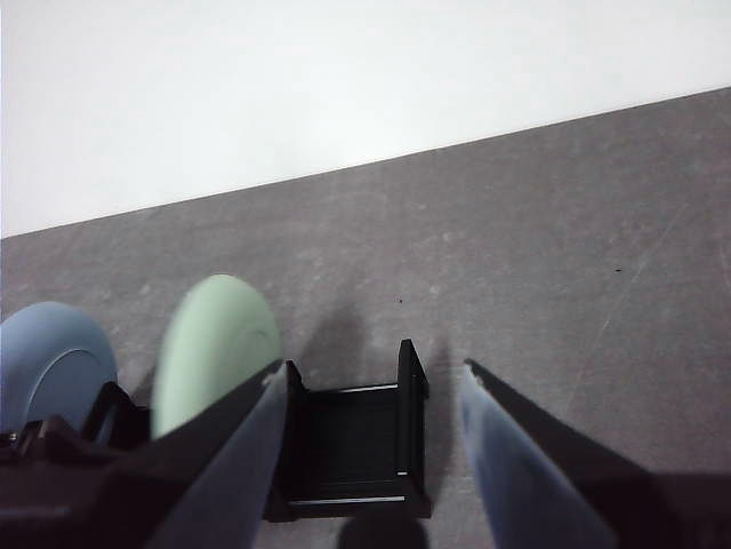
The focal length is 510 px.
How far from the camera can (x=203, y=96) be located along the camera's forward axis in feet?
2.42

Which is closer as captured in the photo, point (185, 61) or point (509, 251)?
point (509, 251)

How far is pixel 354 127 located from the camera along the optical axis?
757 millimetres

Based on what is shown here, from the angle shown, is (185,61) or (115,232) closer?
(185,61)

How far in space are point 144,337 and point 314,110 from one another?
38.7 centimetres

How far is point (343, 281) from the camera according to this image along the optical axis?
62.6 cm

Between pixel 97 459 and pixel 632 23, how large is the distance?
72.5 cm

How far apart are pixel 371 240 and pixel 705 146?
41.2 centimetres

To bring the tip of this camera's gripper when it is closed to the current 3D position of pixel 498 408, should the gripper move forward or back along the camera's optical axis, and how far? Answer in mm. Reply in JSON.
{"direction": "back", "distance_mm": 42}

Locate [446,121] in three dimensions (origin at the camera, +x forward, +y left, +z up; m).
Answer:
(0.743, -0.103, 0.218)

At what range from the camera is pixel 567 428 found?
83 mm

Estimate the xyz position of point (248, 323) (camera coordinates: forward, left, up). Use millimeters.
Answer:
(385, 94, -38)

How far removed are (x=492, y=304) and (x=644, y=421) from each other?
0.580 ft

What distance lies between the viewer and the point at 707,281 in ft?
1.60

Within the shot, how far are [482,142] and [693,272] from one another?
0.35m

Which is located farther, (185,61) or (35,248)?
(35,248)

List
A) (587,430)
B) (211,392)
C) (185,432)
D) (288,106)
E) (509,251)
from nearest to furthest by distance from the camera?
(185,432), (211,392), (587,430), (509,251), (288,106)

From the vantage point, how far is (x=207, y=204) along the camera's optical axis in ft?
2.74

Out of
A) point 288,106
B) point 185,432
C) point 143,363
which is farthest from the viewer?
point 288,106

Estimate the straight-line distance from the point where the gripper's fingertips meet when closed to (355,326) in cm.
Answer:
44.0

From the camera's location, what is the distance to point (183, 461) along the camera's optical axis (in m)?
0.07

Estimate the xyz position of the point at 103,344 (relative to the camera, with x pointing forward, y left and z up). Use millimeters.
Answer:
(502, 263, -70)

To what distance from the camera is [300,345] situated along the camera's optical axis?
0.57 meters

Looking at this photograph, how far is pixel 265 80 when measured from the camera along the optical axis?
71.7 cm

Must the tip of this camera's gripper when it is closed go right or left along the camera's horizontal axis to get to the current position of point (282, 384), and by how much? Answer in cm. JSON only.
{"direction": "left", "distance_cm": 2.0}

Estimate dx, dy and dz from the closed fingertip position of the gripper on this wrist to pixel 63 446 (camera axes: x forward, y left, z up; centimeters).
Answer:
(19.5, 19.8, -8.5)

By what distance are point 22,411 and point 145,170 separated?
0.52 m
